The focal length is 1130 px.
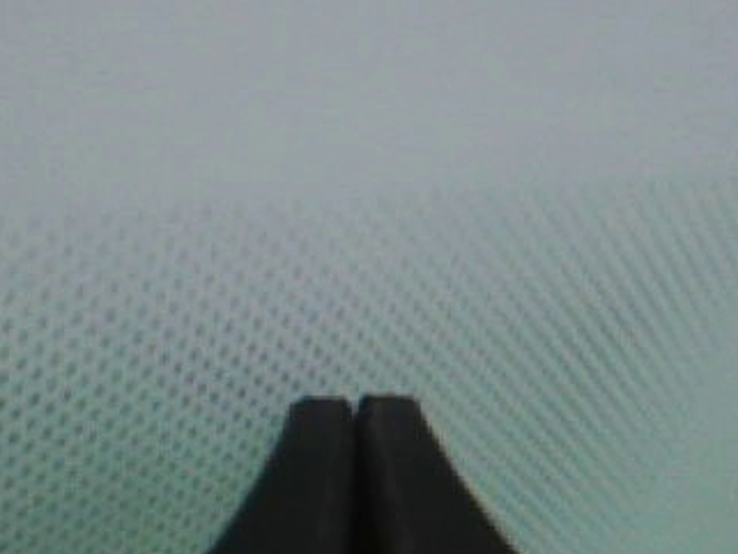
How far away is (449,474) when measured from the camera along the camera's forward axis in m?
0.100

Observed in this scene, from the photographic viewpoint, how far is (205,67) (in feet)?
0.339

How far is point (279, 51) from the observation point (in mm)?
106

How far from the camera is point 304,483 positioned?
98 millimetres

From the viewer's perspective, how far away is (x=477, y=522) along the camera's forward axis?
9.2 centimetres

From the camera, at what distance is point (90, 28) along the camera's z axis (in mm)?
96

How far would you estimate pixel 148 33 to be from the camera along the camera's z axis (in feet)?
0.323

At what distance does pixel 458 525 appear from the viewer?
0.092 meters
